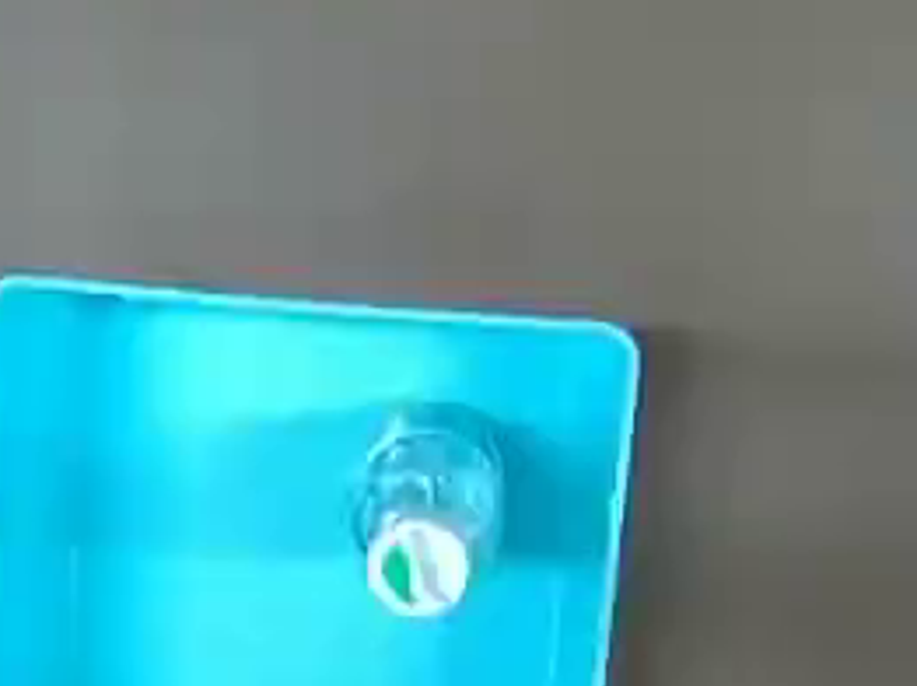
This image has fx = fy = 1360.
the lid at pixel x=418, y=558_width (cm): 3
depth of the lid at pixel x=418, y=558 (cm): 43
